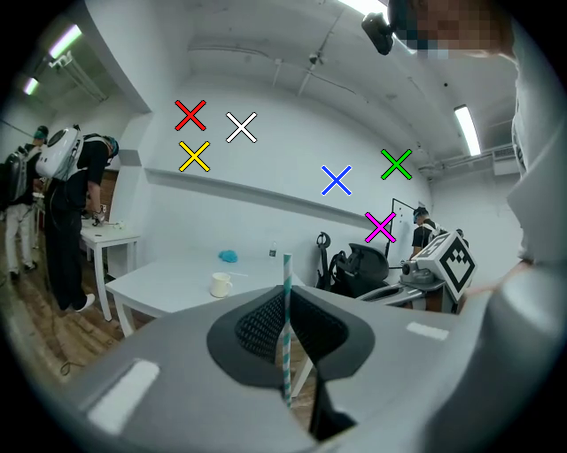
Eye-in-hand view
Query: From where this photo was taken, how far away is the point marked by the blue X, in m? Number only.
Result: 1.66
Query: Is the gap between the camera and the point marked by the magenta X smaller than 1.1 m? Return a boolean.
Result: false
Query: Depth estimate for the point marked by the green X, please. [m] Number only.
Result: 2.11
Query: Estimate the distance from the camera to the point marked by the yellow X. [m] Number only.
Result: 1.19
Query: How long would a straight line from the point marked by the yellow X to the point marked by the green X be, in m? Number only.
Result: 3.41
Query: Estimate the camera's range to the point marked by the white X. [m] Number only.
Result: 1.33
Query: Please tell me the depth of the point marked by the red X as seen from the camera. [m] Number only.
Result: 1.15
